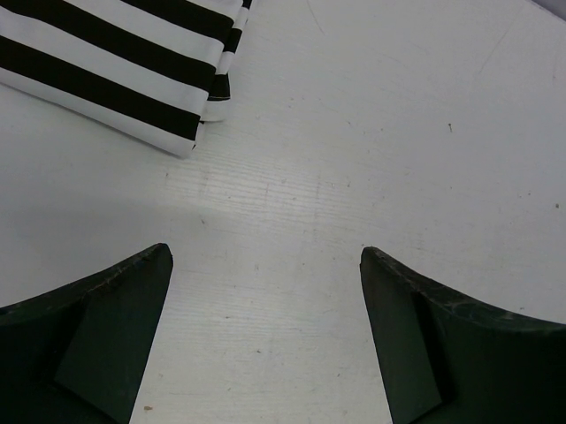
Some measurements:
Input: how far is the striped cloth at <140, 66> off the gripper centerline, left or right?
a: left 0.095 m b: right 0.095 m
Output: a
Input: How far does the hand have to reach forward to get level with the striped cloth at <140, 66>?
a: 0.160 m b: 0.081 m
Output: a
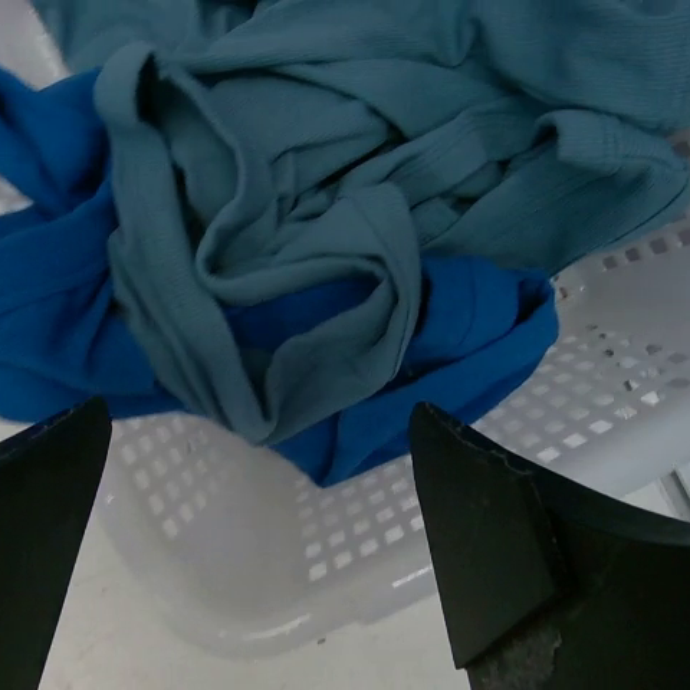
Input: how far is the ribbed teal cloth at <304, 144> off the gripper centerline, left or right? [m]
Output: right 0.015 m
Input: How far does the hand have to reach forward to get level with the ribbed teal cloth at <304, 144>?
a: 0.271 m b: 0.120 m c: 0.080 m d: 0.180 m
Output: b
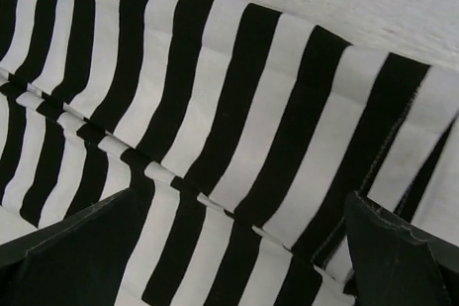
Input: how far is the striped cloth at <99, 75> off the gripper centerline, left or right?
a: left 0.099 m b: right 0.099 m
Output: a
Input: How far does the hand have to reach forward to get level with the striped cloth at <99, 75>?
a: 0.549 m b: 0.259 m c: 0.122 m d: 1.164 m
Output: c
